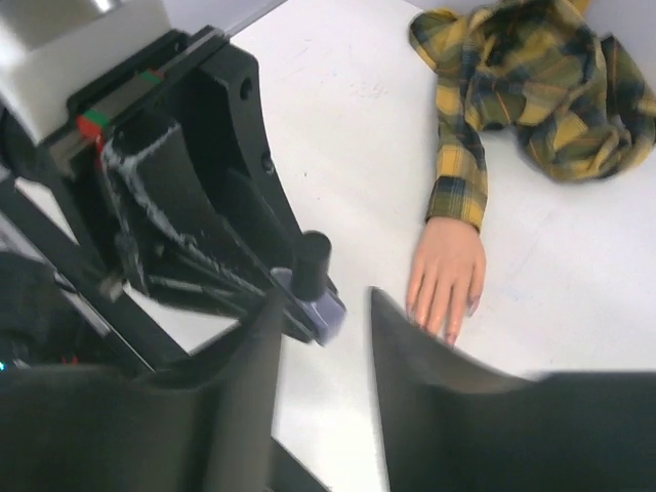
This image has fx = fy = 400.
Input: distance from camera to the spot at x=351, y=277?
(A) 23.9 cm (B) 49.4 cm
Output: B
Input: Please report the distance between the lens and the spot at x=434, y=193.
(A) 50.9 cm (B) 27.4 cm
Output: A
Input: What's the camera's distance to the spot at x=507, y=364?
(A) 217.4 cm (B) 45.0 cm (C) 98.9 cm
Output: B
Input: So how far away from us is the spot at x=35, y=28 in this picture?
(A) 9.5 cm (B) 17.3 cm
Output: A
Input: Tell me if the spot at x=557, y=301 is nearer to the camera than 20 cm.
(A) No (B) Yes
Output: A
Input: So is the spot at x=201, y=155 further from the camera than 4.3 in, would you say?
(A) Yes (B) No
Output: A
